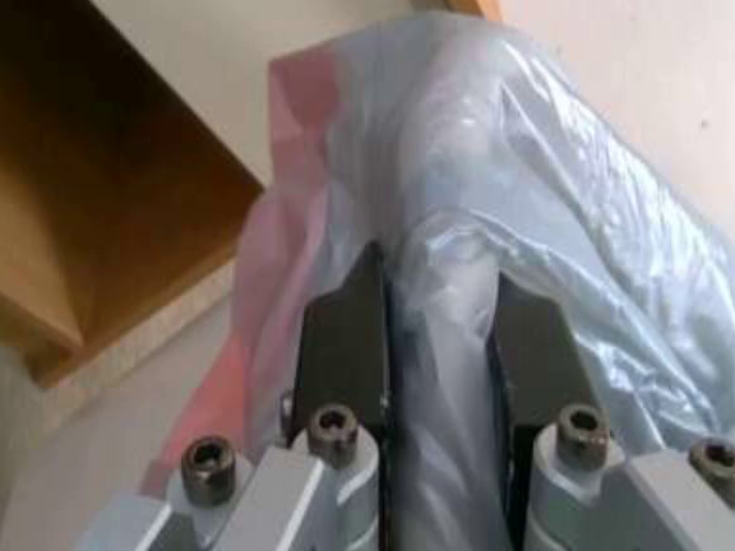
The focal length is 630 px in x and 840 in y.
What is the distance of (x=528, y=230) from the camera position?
134 millimetres

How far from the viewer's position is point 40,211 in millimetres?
499

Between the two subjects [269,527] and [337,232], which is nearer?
[269,527]

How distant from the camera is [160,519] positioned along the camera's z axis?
82mm

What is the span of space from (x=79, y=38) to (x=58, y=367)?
247 millimetres

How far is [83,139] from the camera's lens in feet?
1.840

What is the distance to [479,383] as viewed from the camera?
0.364 feet

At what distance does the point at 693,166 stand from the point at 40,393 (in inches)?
35.52

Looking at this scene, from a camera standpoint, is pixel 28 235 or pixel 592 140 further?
pixel 28 235

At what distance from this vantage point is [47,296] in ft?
1.584

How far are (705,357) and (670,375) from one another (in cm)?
1.6

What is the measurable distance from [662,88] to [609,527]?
0.869m

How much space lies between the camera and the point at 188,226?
0.476 m

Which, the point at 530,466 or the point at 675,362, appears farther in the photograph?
the point at 675,362

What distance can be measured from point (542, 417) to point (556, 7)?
0.731 meters

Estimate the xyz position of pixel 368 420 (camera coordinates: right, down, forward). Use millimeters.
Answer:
(0, 17, 97)

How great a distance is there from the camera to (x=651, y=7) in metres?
0.757

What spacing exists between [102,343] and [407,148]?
1.406 feet

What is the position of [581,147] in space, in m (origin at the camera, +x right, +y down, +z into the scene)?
(0.049, -0.022, 0.143)

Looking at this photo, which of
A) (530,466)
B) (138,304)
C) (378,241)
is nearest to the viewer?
(530,466)

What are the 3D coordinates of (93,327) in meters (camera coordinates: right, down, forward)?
(-0.220, 0.031, 0.497)

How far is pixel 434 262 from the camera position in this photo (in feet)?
0.387

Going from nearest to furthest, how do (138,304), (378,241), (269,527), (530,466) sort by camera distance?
1. (269,527)
2. (530,466)
3. (378,241)
4. (138,304)
